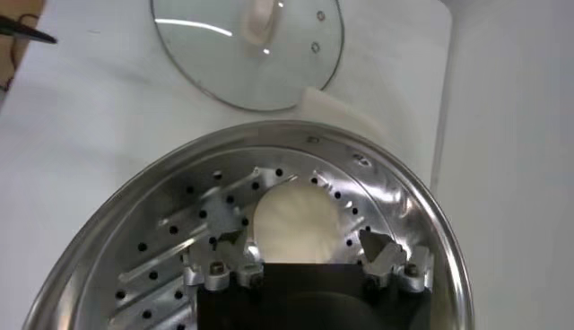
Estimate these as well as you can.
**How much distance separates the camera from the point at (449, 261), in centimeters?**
25.1 cm

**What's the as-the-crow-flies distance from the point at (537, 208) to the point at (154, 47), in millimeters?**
522 mm

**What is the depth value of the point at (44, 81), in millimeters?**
334 mm

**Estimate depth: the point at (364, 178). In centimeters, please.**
25.4 cm

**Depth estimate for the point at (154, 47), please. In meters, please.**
0.378 m

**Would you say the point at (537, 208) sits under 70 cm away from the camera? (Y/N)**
Y

